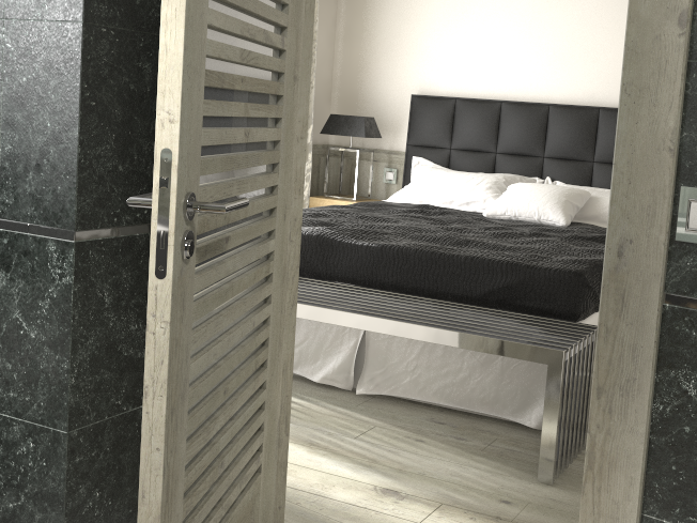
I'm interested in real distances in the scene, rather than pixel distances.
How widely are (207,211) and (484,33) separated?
19.2ft

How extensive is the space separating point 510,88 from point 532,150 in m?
0.57

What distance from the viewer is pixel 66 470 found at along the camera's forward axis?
2655 mm

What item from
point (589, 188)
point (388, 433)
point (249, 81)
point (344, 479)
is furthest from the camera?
point (589, 188)

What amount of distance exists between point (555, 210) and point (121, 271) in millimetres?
4069

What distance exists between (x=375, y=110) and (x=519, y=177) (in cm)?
154

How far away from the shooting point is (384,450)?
4104 mm

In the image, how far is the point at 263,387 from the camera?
2882mm

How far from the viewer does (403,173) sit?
25.5 feet

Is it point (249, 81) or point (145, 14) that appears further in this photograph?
point (145, 14)

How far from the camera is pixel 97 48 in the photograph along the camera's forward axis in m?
2.52

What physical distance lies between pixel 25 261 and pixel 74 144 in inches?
14.6

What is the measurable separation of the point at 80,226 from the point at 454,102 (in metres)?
5.34

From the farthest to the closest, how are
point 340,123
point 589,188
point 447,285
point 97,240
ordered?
point 340,123, point 589,188, point 447,285, point 97,240

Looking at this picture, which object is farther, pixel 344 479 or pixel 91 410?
pixel 344 479

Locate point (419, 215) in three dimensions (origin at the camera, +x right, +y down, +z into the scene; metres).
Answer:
(0.48, -0.31, 6.31)

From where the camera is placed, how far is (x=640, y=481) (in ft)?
7.38

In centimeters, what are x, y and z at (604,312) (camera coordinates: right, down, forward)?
(63, 13, 227)

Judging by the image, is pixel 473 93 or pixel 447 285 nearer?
pixel 447 285

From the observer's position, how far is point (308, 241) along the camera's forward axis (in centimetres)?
502

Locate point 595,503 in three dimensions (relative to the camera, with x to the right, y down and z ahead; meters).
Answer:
(0.62, 0.60, 2.33)

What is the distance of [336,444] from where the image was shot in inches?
163

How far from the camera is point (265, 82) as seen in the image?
99.5 inches
